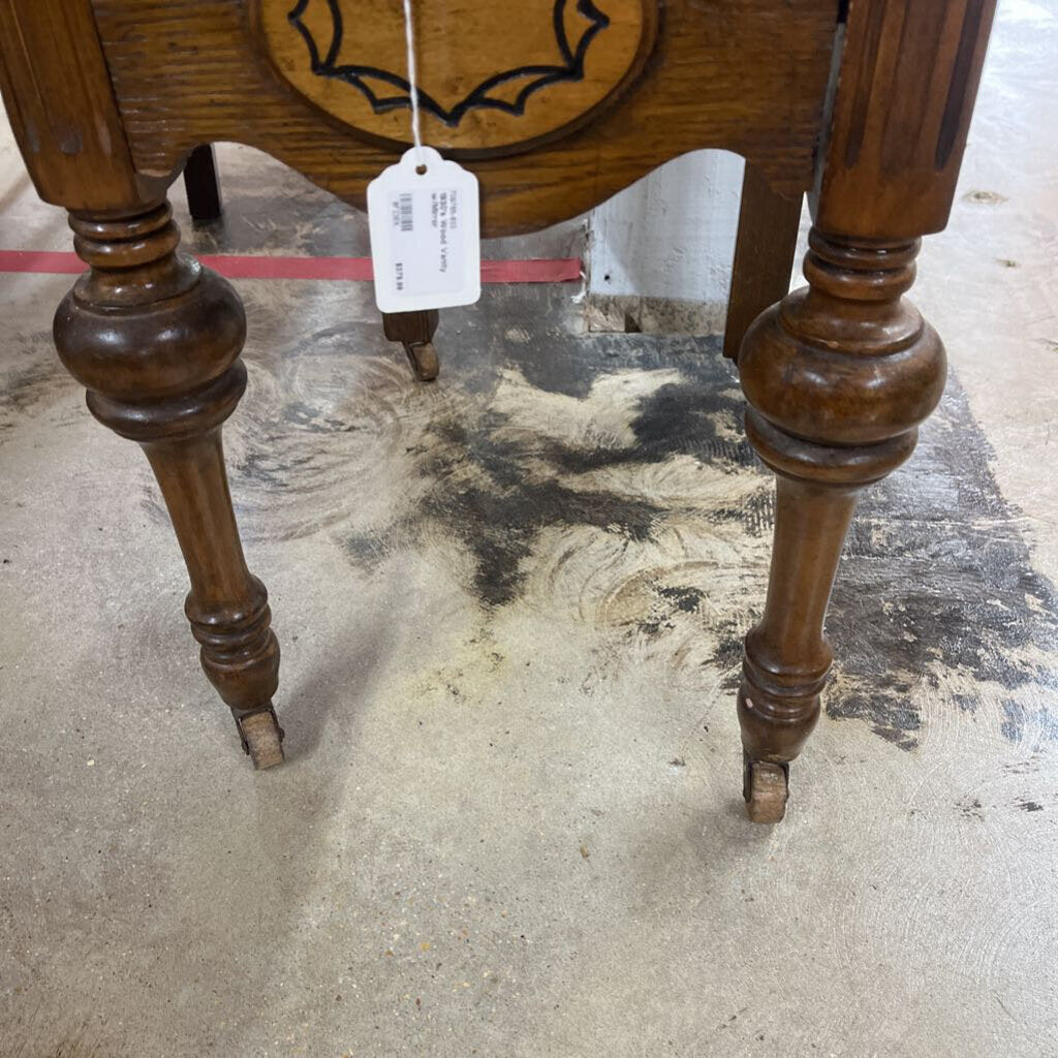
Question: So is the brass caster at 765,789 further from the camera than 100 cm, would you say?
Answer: no

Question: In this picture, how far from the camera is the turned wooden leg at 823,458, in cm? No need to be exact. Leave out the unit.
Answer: 67

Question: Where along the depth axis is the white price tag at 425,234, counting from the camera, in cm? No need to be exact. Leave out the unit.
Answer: 66

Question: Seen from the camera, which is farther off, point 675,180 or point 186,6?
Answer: point 675,180

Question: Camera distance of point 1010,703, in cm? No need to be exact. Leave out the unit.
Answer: 87

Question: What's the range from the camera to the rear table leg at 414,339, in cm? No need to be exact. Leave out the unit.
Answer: 115

